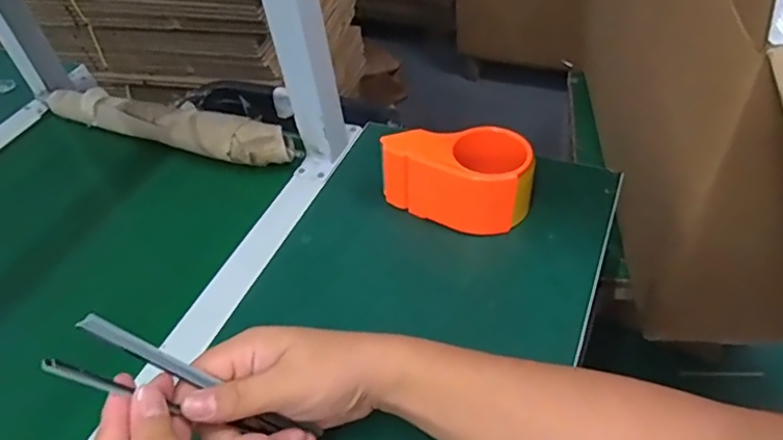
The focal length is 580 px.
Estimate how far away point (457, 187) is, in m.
0.531
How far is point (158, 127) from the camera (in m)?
0.688
